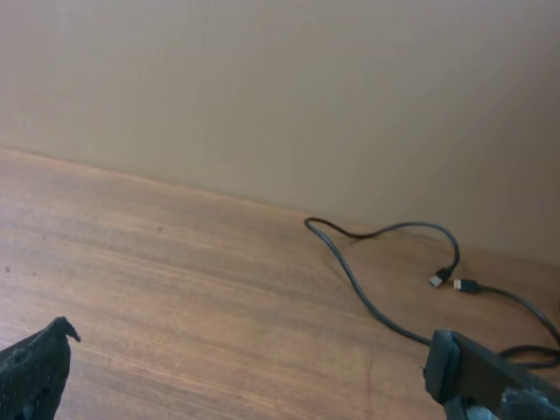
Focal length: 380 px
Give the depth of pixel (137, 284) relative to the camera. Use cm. 39.3 cm.
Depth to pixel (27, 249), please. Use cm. 41.1 cm.
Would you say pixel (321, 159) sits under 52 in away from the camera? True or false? True.
